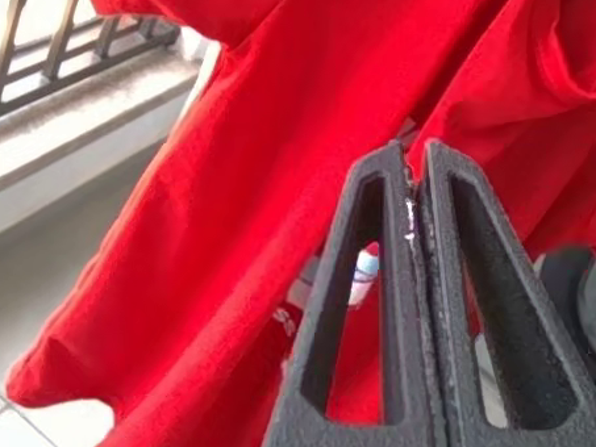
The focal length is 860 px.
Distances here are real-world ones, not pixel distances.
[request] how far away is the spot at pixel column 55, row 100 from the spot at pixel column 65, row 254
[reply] Just about 29 cm.
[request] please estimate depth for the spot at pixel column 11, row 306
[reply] About 152 cm from the camera.
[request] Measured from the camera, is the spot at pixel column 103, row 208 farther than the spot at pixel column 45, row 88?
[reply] Yes.
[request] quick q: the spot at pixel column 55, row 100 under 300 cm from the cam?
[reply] Yes.
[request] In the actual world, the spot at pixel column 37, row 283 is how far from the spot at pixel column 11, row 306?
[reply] Close to 7 cm.
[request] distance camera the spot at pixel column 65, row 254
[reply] It's roughly 163 cm from the lens.
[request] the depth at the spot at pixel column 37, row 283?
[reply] It's 158 cm away.
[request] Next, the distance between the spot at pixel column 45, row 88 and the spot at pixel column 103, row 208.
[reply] Around 32 cm, point to point.
